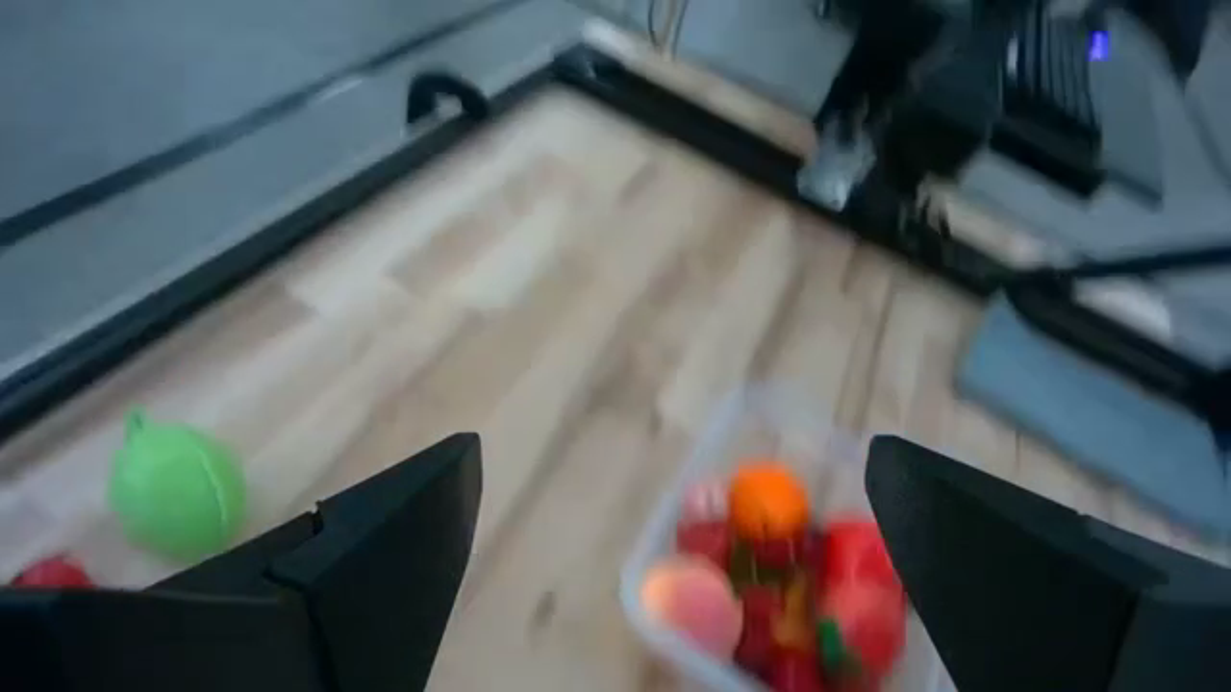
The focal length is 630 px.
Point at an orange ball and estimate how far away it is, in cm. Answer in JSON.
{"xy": [766, 496], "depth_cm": 36.3}
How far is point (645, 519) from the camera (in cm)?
37.6
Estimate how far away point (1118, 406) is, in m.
0.55
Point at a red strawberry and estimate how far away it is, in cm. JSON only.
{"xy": [703, 537], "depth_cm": 34.8}
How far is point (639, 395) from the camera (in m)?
0.43
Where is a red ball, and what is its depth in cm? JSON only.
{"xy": [58, 569], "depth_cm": 26.1}
